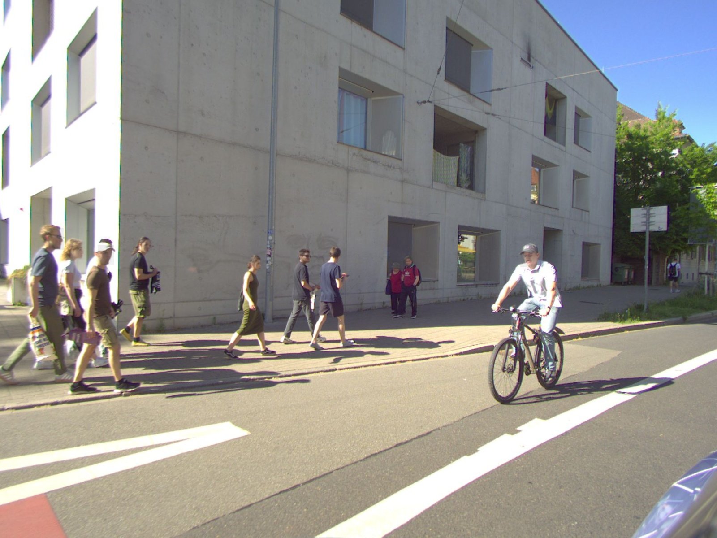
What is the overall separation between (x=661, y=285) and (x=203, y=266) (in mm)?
29308

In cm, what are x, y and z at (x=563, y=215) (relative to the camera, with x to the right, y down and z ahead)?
(1027, -258, 2304)

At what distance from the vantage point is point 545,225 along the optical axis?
21.5 m

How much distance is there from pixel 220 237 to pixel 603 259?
84.2 feet

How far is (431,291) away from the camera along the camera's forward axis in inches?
592

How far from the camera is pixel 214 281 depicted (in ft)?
30.5

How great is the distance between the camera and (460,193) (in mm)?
16187

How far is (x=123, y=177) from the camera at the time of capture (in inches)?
310

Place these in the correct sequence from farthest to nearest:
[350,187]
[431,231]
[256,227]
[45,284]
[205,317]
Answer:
[431,231] > [350,187] > [256,227] > [205,317] > [45,284]

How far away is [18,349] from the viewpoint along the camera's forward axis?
521 centimetres

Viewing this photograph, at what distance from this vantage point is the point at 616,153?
2911 centimetres

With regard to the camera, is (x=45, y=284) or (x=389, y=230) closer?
(x=45, y=284)

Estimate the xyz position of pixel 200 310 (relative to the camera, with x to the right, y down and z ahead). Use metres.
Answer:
(-3.28, 0.82, 9.06)

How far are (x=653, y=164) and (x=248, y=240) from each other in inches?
1313

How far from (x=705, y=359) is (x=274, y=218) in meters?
8.57

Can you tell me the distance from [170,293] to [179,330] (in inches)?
29.2

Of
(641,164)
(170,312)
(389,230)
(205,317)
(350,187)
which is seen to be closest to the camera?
(170,312)

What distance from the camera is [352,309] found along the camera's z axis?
12.3 m

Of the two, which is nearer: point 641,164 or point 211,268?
point 211,268

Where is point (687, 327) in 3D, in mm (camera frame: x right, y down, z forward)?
(8623, 1489, 12285)

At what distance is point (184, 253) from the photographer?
8.79 metres

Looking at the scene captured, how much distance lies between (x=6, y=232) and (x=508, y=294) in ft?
73.4

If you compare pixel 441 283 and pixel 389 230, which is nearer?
pixel 389 230
